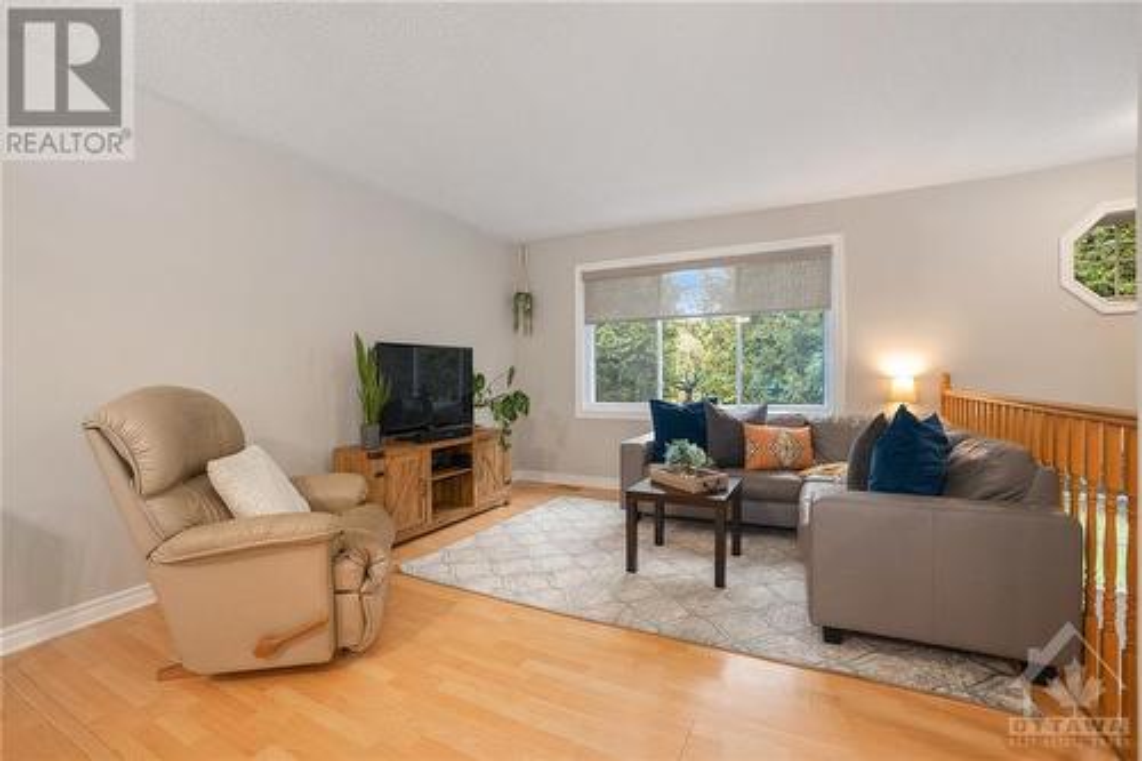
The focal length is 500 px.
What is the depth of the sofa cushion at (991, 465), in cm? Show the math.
Edges: (947, 468), (1037, 468)
Physical size ≈ 35.5 cm
Apparent size = 1037 - 947 = 90 px
Distance = focal length × physical size / apparent size = 500 × 35.5 / 90 = 197.2 cm
